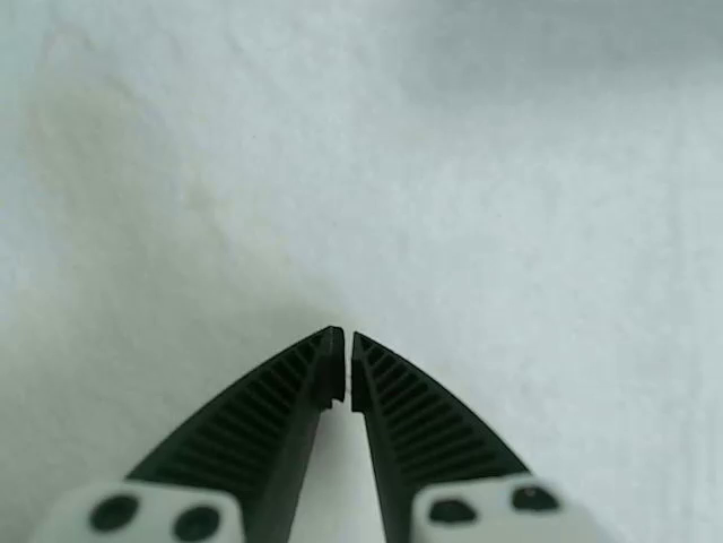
Prompt: How far away does the surface at x=35, y=371 sit from the point where this was shot (centimeters)? Tell me briefly.
Response: Depth: 14.0 cm.

Prompt: Checking: how far is the surface at x=438, y=302 from my camera right now (centimeters)? Tell me briefly.
Response: 14.0 cm from the camera.

Prompt: Depth of the surface at x=207, y=411 from the viewer (centimeters)? Tell me briefly.
Response: Looks like 9.6 cm.

Prompt: Less than 30 cm from the camera: is that where the surface at x=635, y=229 is?
Response: Yes

Prompt: Given 29 cm, is the surface at x=394, y=121 nearer the camera than that?
Response: Yes

